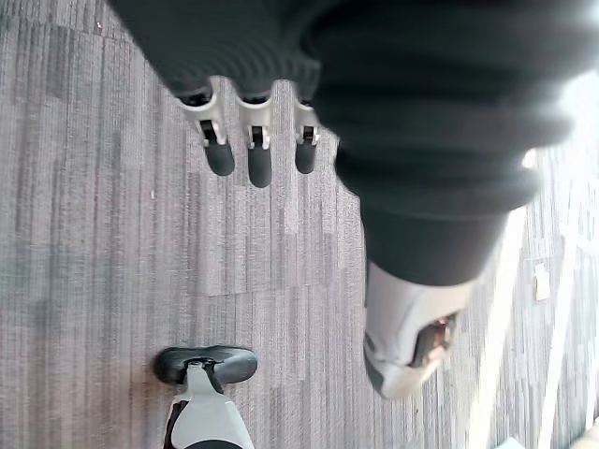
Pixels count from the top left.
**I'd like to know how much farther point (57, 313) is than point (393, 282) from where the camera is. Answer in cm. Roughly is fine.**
40

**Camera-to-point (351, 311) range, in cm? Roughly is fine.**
75

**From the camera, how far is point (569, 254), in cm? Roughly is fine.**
149

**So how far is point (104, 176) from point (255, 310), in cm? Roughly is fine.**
39

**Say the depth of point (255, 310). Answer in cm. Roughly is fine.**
62

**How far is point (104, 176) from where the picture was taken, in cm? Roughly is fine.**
51

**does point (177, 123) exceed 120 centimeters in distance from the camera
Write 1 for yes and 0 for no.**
0

